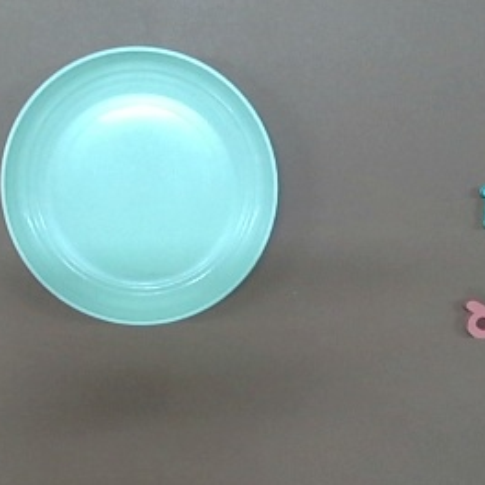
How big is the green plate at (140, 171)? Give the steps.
Real span ≈ 19.6 cm
Opposite edges: (139, 48), (139, 324)
Apparent span = 324 - 48 = 276 px
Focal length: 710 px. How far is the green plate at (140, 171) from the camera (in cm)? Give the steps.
Depth = focal length × real span / apparent span = 710 × 19.6 / 276 = 50.4 cm
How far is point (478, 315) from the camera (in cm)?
55.1
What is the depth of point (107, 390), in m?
0.570
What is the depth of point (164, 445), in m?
0.582
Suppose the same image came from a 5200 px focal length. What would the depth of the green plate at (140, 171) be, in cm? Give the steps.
Depth = focal length × real span / apparent span = 5200 × 19.6 / 276 = 369.3 cm
